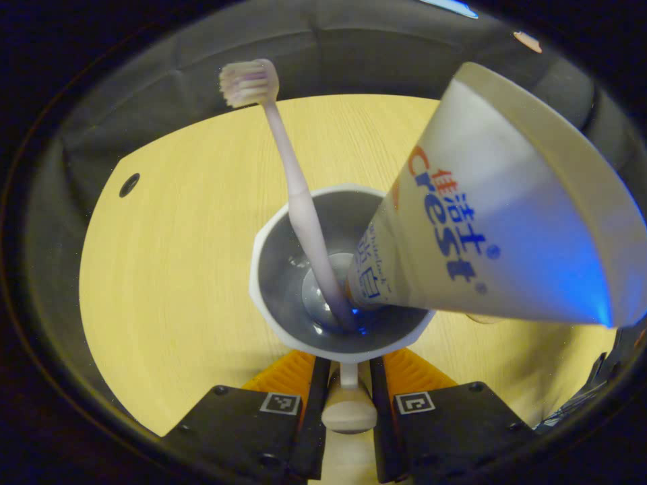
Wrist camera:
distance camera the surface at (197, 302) Roughly 0.162 m.
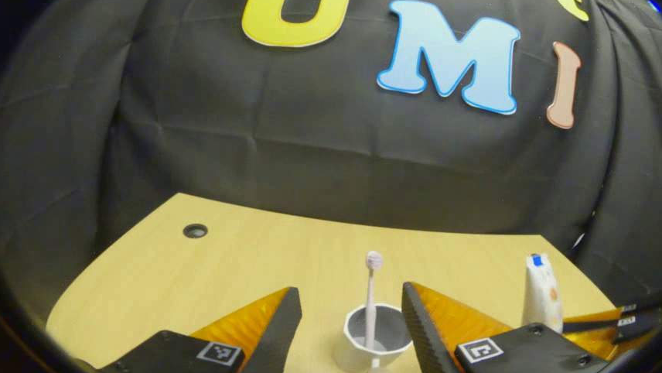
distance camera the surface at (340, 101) Roughly 0.553 m.
